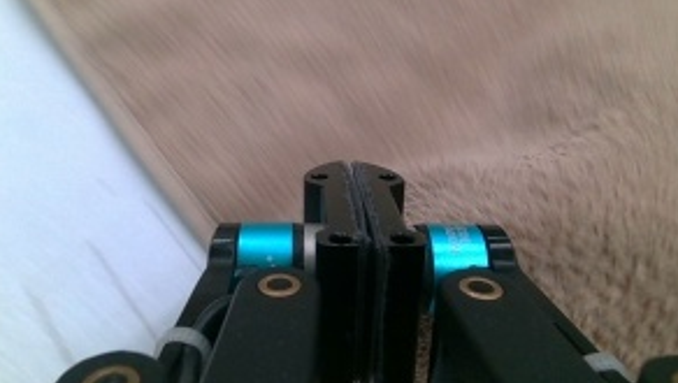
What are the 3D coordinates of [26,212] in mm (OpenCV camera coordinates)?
(-99, 7, 151)

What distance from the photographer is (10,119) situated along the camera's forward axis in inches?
6.68

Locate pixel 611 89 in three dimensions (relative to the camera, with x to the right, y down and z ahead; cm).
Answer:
(9.3, -3.5, 17.9)

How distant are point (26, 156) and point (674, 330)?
0.632 ft

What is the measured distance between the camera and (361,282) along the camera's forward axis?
0.269ft

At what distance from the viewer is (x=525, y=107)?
6.82 inches

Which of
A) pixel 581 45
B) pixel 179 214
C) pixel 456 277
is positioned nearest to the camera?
pixel 456 277

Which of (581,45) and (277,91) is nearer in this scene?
(277,91)

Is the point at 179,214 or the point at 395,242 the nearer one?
the point at 395,242

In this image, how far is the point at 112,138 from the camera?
0.554 ft

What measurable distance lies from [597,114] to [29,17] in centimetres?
22.0

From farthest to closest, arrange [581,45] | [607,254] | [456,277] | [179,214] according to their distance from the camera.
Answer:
1. [581,45]
2. [179,214]
3. [607,254]
4. [456,277]

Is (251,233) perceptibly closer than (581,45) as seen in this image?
Yes

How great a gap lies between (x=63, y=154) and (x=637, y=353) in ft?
0.571

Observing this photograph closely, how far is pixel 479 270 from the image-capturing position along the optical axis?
0.254 ft

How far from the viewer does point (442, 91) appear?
6.91 inches

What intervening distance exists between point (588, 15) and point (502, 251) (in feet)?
0.516

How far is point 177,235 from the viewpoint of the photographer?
0.152 m

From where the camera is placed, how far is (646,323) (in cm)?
12.4

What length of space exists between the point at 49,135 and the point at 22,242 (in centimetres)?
4.1

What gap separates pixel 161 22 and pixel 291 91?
0.064 m

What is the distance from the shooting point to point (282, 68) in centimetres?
17.2

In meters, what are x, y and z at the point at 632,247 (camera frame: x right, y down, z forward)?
(0.075, 0.014, 0.134)
